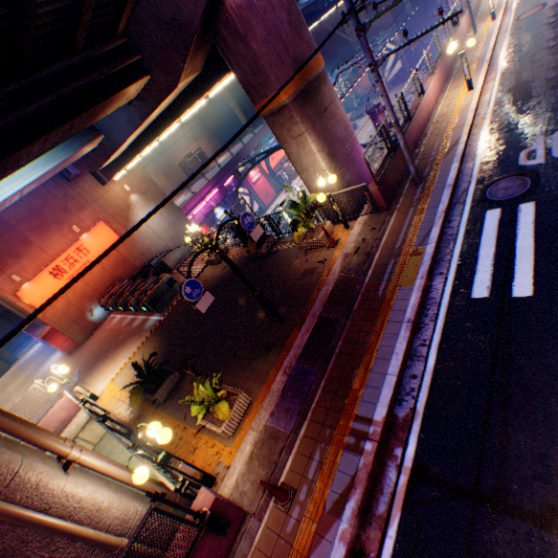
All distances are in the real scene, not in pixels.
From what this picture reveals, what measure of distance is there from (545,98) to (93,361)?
23.2 m

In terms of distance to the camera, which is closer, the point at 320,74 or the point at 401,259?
the point at 401,259

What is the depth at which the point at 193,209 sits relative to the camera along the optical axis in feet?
103

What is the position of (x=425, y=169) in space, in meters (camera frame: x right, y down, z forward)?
(5.54, -4.10, 11.39)

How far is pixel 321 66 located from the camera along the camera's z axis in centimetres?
1122

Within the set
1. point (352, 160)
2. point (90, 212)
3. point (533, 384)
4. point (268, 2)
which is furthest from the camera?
point (90, 212)

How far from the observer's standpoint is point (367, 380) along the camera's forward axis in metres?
6.58

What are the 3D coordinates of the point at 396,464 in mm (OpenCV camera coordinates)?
(2092, 3290, 5293)

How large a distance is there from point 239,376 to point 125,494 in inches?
142

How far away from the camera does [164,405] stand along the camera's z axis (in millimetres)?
10095

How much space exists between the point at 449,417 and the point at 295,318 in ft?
16.1

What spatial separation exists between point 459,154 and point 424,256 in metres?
5.24

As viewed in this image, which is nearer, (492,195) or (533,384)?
(533,384)

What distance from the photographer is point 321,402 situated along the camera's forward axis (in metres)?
6.88

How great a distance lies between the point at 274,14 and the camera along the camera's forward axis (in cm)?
963

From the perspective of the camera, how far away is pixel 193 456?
773 centimetres

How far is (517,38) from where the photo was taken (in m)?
15.8

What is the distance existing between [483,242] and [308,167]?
6.56m

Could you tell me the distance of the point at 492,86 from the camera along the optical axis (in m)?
13.5

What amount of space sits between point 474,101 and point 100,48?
14.3m

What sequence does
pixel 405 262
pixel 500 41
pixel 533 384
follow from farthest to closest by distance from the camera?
1. pixel 500 41
2. pixel 405 262
3. pixel 533 384

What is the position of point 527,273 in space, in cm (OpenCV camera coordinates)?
(535, -12, 637)
